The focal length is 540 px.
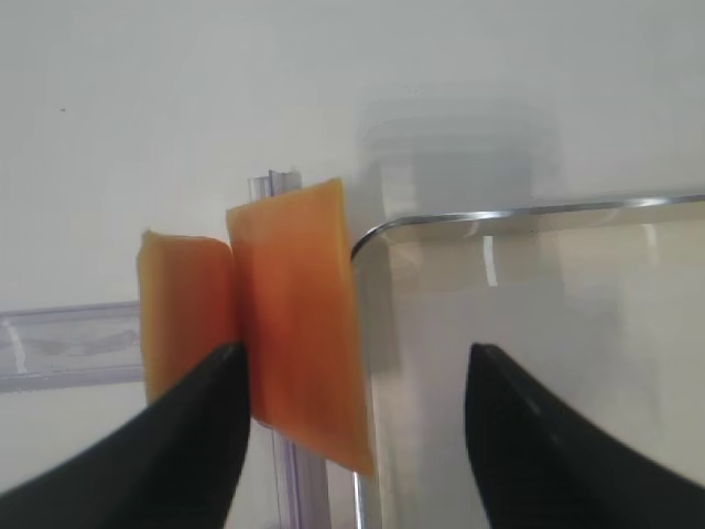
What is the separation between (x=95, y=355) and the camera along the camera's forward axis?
0.239 meters

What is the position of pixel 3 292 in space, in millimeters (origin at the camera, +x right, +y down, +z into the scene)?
(-154, 23, 239)

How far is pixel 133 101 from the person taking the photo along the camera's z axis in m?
0.235

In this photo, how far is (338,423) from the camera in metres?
0.164

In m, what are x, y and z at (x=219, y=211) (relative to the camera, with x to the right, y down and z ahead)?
(-0.058, -0.013, 0.236)

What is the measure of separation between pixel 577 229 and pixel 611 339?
50 mm

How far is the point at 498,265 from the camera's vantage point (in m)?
0.237

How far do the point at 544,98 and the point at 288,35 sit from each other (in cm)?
11.3

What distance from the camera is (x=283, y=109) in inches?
9.21

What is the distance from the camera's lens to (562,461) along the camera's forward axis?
2.90 inches

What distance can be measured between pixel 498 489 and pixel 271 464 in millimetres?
164

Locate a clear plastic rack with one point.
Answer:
(66,345)

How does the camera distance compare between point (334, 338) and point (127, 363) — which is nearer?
point (334, 338)

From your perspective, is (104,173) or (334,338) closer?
(334,338)

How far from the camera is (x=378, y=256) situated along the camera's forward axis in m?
0.237

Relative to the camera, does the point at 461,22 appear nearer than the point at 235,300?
No

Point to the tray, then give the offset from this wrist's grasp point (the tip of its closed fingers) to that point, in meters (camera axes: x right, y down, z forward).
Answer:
(529,213), offset (0.071, -0.039, 0.100)

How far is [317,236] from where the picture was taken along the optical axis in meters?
0.161

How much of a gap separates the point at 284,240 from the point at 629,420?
0.569ft
